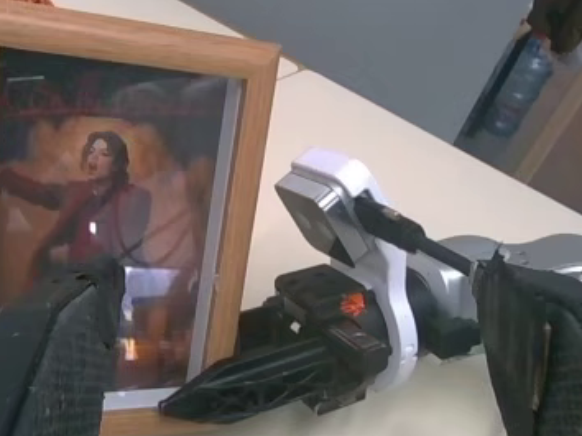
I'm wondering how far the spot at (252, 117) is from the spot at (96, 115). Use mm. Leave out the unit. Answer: 56
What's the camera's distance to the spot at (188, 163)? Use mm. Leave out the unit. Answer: 238
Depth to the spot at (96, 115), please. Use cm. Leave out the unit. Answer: 21.7
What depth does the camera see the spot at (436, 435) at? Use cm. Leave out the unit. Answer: 34.3
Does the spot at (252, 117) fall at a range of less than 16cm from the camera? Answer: nope
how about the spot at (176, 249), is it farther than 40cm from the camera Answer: nope
